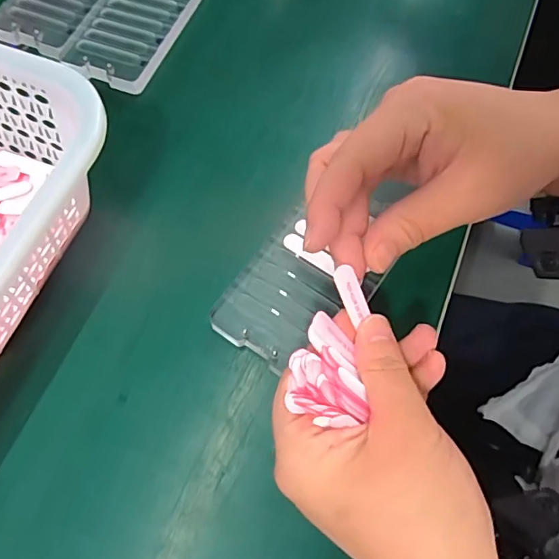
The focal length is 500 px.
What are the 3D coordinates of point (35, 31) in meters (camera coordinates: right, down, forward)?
(-0.180, -0.182, 0.357)

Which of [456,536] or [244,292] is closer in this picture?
[456,536]

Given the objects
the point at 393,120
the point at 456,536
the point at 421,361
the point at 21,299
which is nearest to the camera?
the point at 456,536

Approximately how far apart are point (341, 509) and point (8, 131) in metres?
0.29

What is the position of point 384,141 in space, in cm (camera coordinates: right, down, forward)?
(4.3, -5.7, 21.2)

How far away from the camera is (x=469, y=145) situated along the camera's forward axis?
217 mm

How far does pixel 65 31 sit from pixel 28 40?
30mm

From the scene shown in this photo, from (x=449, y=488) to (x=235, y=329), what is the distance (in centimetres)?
13.2

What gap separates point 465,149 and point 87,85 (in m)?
0.19

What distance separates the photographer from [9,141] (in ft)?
1.01

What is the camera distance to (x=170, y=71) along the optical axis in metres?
0.35

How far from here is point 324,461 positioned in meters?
0.20

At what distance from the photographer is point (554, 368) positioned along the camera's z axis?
40.7 cm

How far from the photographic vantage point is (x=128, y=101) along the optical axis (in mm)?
350

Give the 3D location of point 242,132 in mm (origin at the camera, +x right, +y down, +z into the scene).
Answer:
(-26, -99, 338)

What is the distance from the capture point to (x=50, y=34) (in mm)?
361

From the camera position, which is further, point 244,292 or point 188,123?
point 188,123

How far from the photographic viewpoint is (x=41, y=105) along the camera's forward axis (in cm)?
27.3

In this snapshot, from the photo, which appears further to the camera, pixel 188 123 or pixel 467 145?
pixel 188 123

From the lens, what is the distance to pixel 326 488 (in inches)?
7.74

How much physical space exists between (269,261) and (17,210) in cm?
15.6

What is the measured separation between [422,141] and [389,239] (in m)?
0.04

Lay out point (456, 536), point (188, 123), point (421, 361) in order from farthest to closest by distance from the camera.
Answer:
point (188, 123) > point (421, 361) > point (456, 536)
